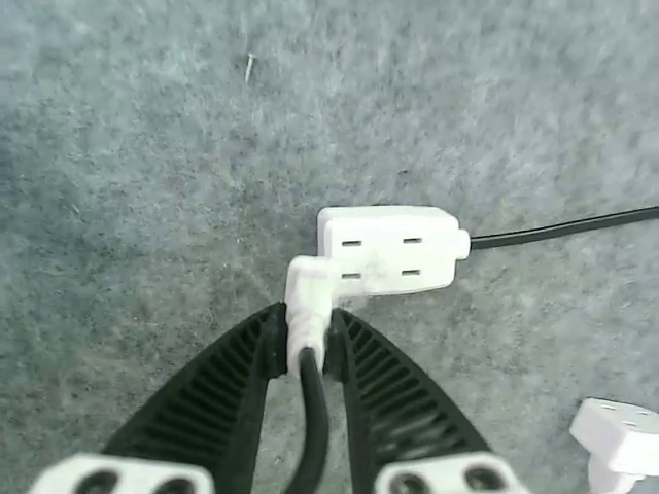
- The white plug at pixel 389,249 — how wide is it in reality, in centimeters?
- 3.2 centimeters
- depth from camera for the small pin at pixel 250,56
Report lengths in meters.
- 0.154 meters
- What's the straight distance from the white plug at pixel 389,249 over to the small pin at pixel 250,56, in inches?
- 3.1 inches
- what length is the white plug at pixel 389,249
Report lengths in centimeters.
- 5.6 centimeters
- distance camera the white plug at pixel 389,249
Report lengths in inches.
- 6.4 inches
